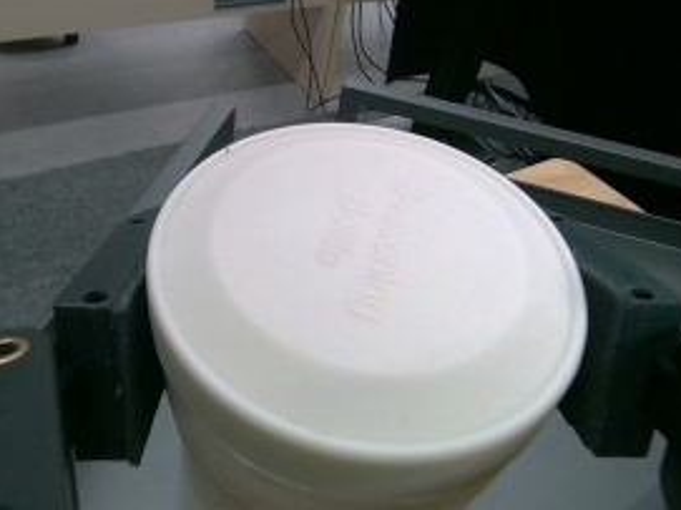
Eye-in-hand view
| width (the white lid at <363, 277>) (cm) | 5.9 |
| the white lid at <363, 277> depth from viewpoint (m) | 0.074 |
